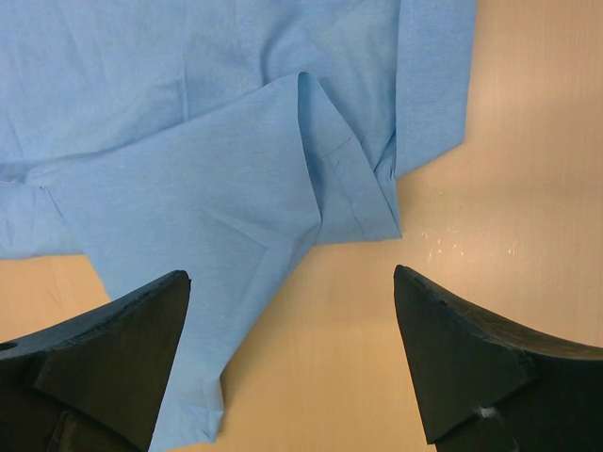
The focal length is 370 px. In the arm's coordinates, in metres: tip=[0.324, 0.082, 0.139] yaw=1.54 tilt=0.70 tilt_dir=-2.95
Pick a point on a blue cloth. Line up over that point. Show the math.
Blue cloth: at (212, 138)
Going straight down, the gripper lands at: (324, 229)
Gap right in the image ≈ -0.071 m
Gap up in the image ≈ 0.060 m
Image right, in the arm's axes = (cos(yaw), sin(yaw)) = (cos(1.54), sin(1.54)) = (0.031, 1.000)
Image up, in the arm's axes = (-sin(yaw), cos(yaw)) = (-1.000, 0.031)
Move = gap right · image right + gap up · image up = -0.071 · (0.031, 1.000) + 0.060 · (-1.000, 0.031) = (-0.062, -0.069) m
Target = tip + move = (0.324, 0.082) + (-0.062, -0.069) = (0.262, 0.013) m
Length of the move = √((-0.062)² + (-0.069)²) = 0.093 m
Lined up to begin with (within 0.02 m)? 0.093 ≥ 0.02, so no
